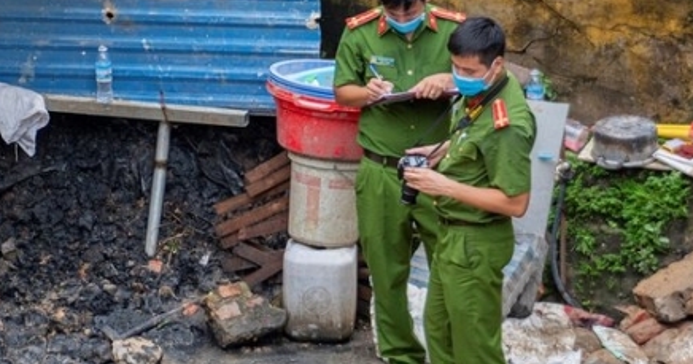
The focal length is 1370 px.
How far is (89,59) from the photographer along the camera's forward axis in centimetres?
828

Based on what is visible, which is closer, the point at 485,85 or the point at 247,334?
the point at 485,85

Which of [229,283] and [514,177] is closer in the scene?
[514,177]

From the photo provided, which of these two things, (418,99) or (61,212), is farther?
(61,212)

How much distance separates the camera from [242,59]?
8.22m

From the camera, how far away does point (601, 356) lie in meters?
7.39

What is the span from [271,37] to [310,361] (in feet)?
6.45

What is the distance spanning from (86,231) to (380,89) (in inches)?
95.7

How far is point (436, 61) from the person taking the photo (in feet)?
22.2

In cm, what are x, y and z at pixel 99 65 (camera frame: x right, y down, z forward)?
(-148, -69, 816)

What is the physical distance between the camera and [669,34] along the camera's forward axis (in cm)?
785

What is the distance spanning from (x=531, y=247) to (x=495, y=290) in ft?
6.15

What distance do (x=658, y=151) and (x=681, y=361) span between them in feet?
3.96

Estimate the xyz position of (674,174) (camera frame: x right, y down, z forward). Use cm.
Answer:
(183, -4, 764)

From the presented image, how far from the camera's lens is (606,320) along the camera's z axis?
781cm

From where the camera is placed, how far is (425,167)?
604cm

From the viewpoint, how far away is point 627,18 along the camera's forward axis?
7.93m

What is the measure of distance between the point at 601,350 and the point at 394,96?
196 centimetres

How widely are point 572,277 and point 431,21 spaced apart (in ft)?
6.71

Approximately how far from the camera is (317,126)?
7.39 metres

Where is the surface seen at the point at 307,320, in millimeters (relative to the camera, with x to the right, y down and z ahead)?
(-222, 788, 7763)
